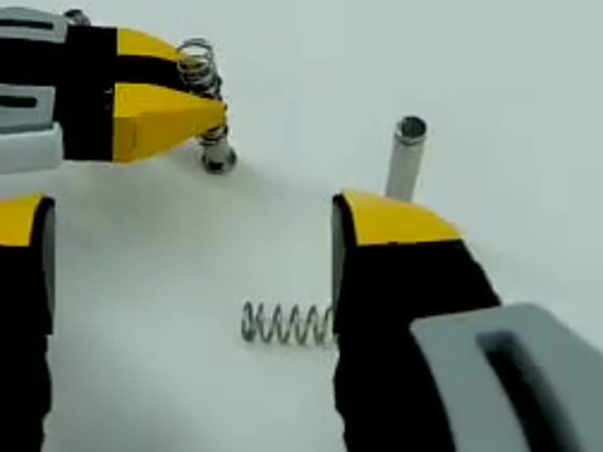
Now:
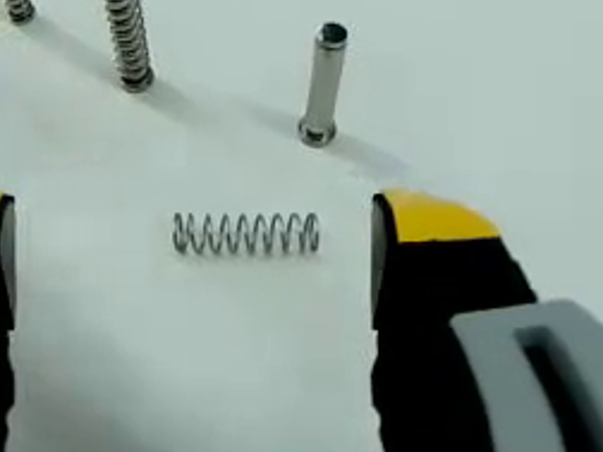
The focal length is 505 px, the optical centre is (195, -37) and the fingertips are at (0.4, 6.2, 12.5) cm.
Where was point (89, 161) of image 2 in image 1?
[166, 247]
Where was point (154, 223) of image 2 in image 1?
[225, 312]
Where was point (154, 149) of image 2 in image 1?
[231, 236]
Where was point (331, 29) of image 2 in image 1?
[410, 124]
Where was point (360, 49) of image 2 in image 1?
[439, 131]
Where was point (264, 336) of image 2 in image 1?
[325, 423]
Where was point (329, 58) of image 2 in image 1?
[407, 154]
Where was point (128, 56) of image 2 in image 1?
[208, 142]
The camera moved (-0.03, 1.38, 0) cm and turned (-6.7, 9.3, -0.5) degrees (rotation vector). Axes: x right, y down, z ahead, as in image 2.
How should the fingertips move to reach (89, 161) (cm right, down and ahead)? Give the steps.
Match in image 1: (166, 247)
Lens distortion: too large to triangulate
Estimated depth ≈ 19.9 cm
Right of the camera ≈ -4.5 cm
Down from the camera ≈ 8.4 cm
Offset = (right, down, depth) - fingertips = (-4.5, 8.4, 19.9) - (0.4, 6.2, 12.5) = (-4.9, 2.2, 7.4) cm
If I closed now, would that point be between the fingertips? no
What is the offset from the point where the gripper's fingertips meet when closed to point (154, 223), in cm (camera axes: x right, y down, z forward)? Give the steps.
Match in image 1: (225, 312)
Lens distortion: too large to triangulate
Estimated depth ≈ 17.3 cm
Right of the camera ≈ -1.6 cm
Down from the camera ≈ 9.9 cm
Offset = (right, down, depth) - fingertips = (-1.6, 9.9, 17.3) - (0.4, 6.2, 12.5) = (-2.0, 3.7, 4.8) cm
If I closed now, would that point be between the fingertips? no
